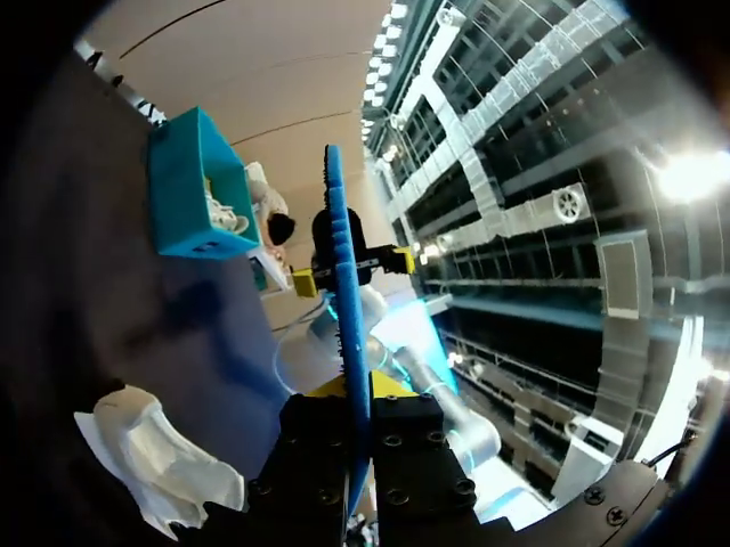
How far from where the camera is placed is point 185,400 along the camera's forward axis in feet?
0.954

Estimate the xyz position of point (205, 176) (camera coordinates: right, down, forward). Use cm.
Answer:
(-50.9, -33.5, 61.0)

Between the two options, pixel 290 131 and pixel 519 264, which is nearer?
pixel 290 131

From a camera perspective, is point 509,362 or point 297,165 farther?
point 509,362

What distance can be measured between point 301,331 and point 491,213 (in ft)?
15.594

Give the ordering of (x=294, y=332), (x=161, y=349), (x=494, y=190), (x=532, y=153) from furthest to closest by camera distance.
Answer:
(x=494, y=190)
(x=532, y=153)
(x=294, y=332)
(x=161, y=349)

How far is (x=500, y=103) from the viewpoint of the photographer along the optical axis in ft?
10.232

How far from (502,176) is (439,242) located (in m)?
2.993

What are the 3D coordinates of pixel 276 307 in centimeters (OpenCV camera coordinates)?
(-85.6, 27.7, 228.7)

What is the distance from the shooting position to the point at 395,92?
567.2 cm

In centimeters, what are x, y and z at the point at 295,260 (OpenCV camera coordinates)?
(-67.4, -19.1, 237.4)

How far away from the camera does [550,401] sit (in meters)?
4.121

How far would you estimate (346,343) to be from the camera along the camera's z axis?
7.8 cm

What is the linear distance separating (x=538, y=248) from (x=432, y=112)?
179.71 inches

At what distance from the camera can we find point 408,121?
20.102 ft

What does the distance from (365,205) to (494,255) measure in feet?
15.399

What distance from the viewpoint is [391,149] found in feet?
23.354

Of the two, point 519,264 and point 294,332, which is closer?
point 294,332

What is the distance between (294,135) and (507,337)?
6734 millimetres

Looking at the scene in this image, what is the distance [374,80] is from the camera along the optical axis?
5.075 metres

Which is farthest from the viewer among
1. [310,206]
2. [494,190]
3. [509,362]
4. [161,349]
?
[509,362]

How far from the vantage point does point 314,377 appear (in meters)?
2.159

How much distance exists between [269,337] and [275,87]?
188.3 cm
